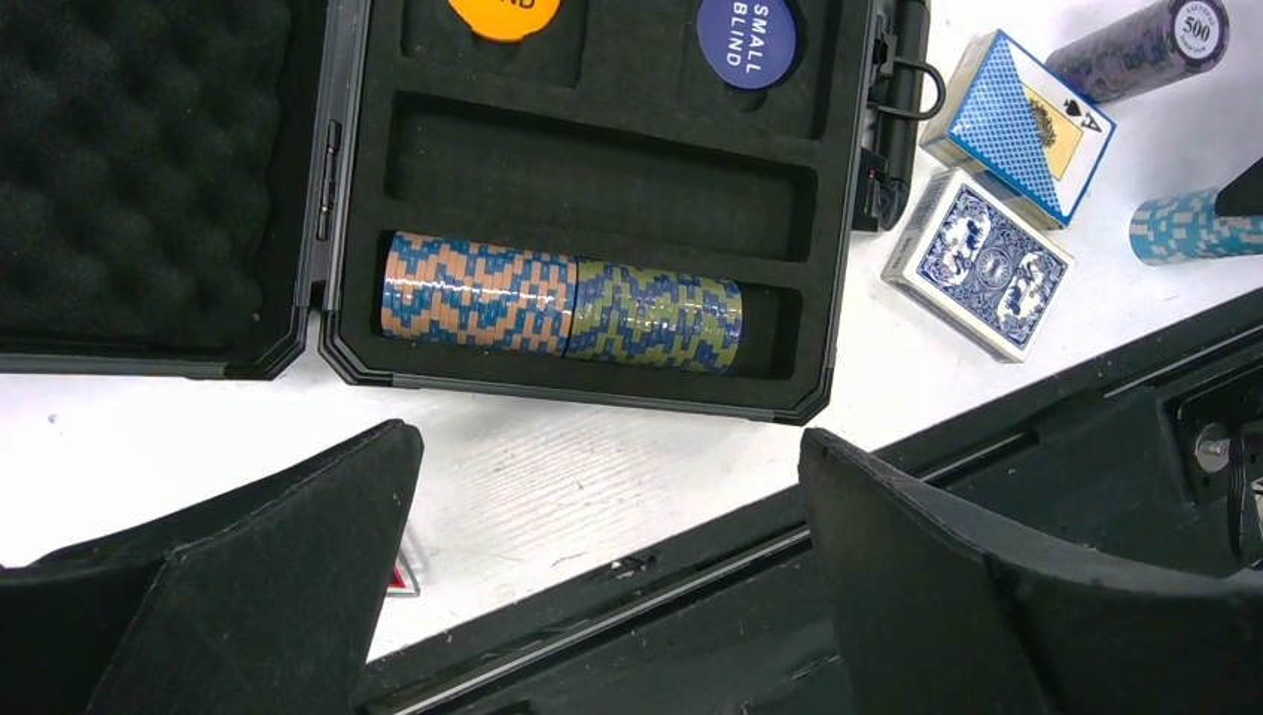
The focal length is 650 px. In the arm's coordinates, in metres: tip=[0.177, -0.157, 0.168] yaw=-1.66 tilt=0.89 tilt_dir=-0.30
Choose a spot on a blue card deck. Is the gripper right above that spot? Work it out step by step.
Blue card deck: at (976, 264)
Where the gripper would land: (548, 401)
Offset right in the picture ≈ 0.227 m
Offset up in the picture ≈ 0.067 m
Picture right, in the arm's axes = (cos(yaw), sin(yaw)) = (cos(-1.66), sin(-1.66)) = (-0.089, -0.996)
Picture up, in the arm's axes = (-sin(yaw), cos(yaw)) = (0.996, -0.089)
Move = offset right * picture right + offset up * picture up = 0.227 * (-0.089, -0.996) + 0.067 * (0.996, -0.089) = (0.047, -0.232) m
New position = tip + move = (0.177, -0.157) + (0.047, -0.232) = (0.224, -0.389) m
Distance to move = sqrt(0.047^2 + (-0.232)^2) = 0.237 m
Lined up (within 0.02 m)? 0.237 >= 0.02, so no
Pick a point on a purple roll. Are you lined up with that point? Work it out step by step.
Purple roll: at (1163, 45)
Where the gripper would land: (548, 401)
Offset right in the picture ≈ 0.285 m
Offset up in the picture ≈ 0.167 m
Picture right, in the arm's axes = (cos(yaw), sin(yaw)) = (cos(-1.66), sin(-1.66)) = (-0.089, -0.996)
Picture up, in the arm's axes = (-sin(yaw), cos(yaw)) = (0.996, -0.089)
Move = offset right * picture right + offset up * picture up = 0.285 * (-0.089, -0.996) + 0.167 * (0.996, -0.089) = (0.141, -0.299) m
New position = tip + move = (0.177, -0.157) + (0.141, -0.299) = (0.318, -0.456) m
Distance to move = sqrt(0.141^2 + (-0.299)^2) = 0.331 m
Lined up (within 0.02 m)? 0.331 >= 0.02, so no
